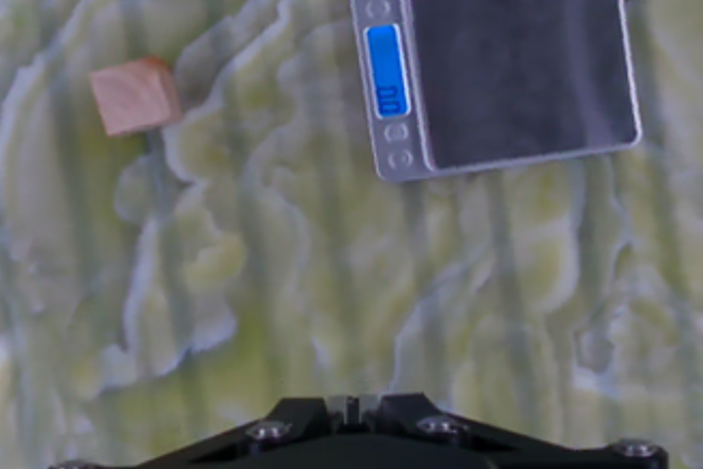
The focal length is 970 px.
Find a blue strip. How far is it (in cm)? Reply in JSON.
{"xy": [383, 35], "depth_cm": 46.1}
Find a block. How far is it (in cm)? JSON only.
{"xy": [134, 87], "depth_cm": 44.1}
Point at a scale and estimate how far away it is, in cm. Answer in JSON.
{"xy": [493, 35], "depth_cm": 45.8}
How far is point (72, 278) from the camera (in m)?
0.472
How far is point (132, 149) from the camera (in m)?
0.472
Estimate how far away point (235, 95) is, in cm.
47.2
